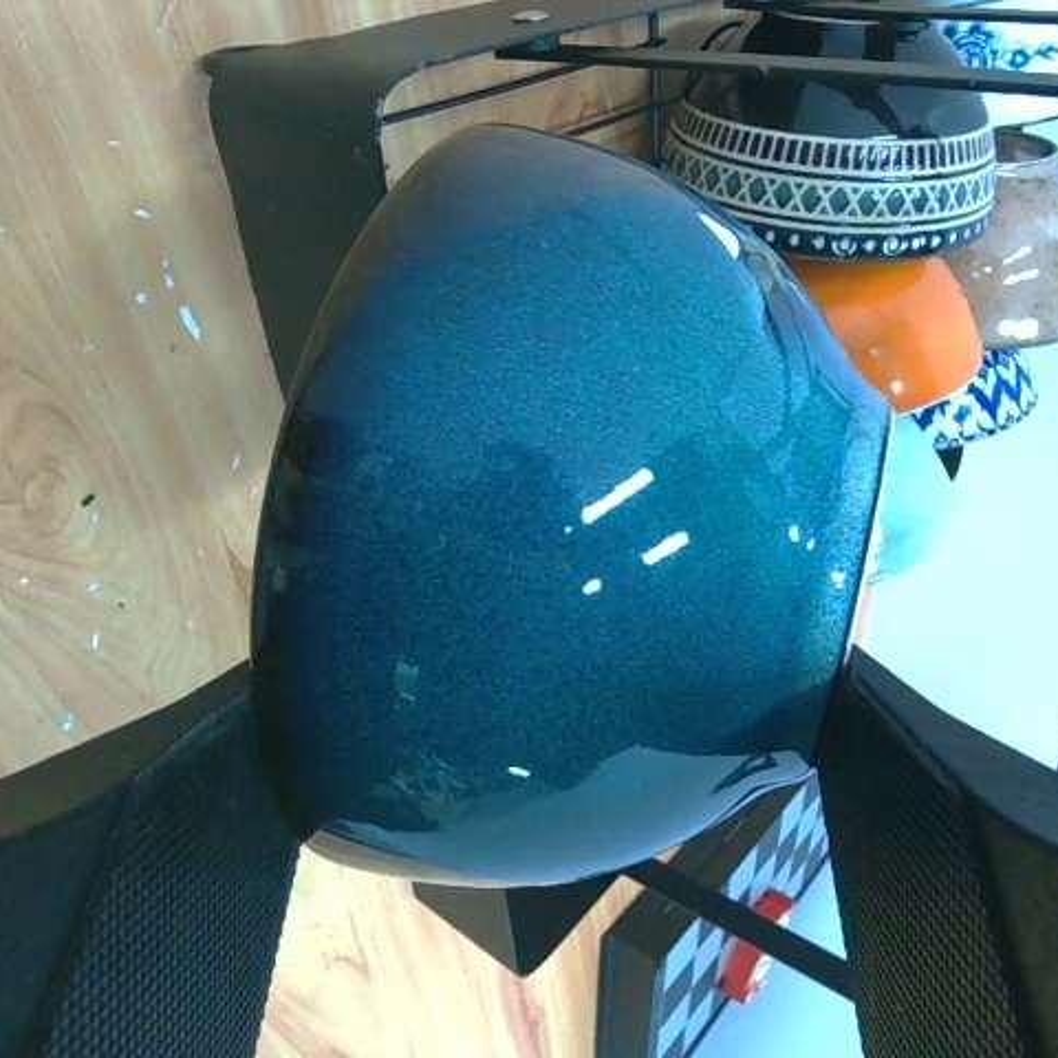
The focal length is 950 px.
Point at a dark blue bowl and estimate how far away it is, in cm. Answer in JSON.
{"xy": [571, 490], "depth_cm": 10.4}
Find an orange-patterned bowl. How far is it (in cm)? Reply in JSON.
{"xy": [898, 309], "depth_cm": 30.9}
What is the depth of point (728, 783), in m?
0.120
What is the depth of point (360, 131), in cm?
16.9
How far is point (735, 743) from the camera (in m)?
0.116
